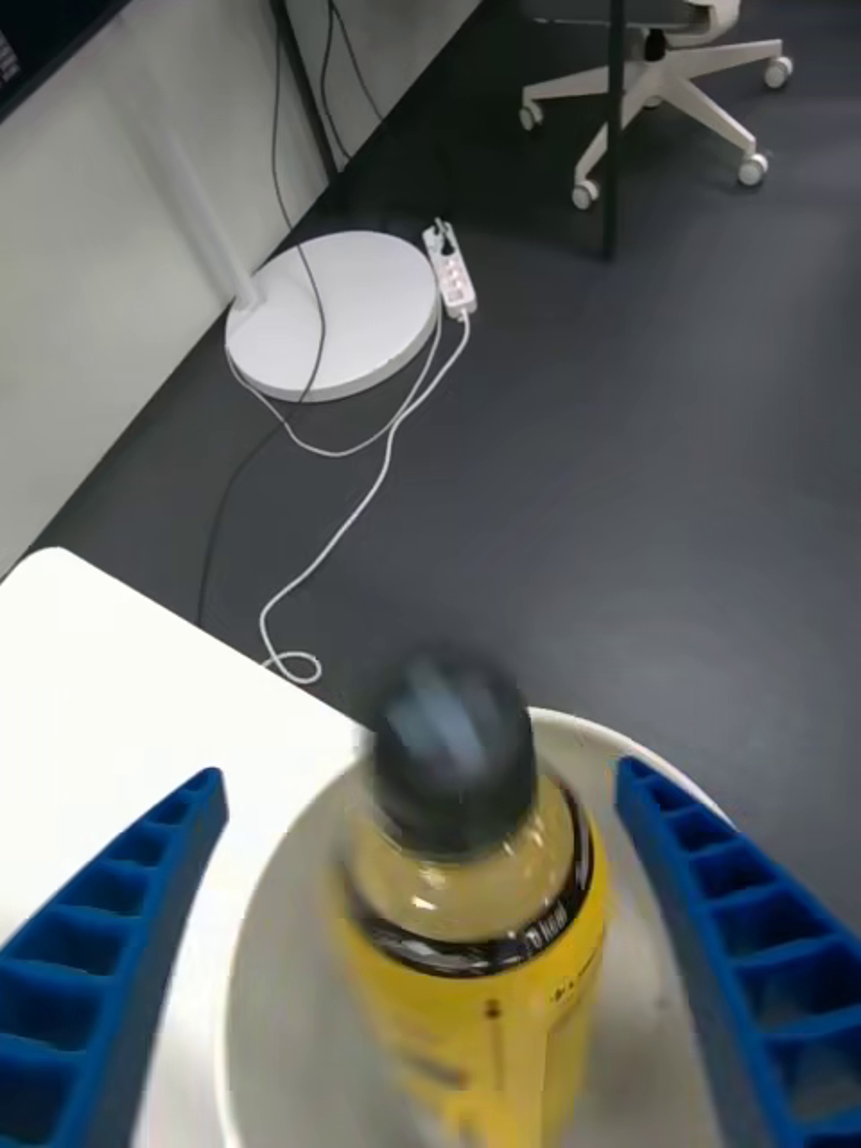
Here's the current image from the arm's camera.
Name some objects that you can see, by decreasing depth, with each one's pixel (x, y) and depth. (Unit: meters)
white office chair: [666, 61]; 1.767 m
white round stand base: [377, 291]; 1.758 m
white power strip: [456, 287]; 1.717 m
white bowl: [304, 1068]; 0.291 m

